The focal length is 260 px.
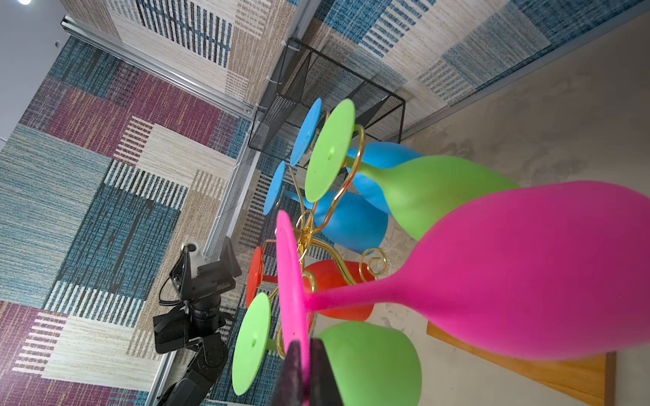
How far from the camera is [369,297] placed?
11.9cm

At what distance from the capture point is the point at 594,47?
0.405m

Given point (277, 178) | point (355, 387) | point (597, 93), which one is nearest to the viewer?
point (355, 387)

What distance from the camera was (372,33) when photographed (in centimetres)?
53.7

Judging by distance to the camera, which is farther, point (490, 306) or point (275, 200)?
point (275, 200)

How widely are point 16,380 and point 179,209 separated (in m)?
0.521

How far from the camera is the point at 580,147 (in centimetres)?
37.4

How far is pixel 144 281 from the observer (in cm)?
69.6

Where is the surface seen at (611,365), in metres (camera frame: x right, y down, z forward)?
(0.279, 0.149, 0.272)

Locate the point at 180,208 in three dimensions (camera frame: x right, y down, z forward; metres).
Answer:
(-0.447, 0.017, 0.762)

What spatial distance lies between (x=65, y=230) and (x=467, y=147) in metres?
0.984

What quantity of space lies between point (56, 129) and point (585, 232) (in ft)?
3.313

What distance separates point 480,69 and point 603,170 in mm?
295

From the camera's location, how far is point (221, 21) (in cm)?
57.0

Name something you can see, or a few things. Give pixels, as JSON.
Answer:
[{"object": "pink wine glass", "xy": [539, 269]}]

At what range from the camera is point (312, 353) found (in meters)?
0.083

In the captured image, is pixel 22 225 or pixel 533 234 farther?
pixel 22 225

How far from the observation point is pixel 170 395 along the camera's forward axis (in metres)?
0.433
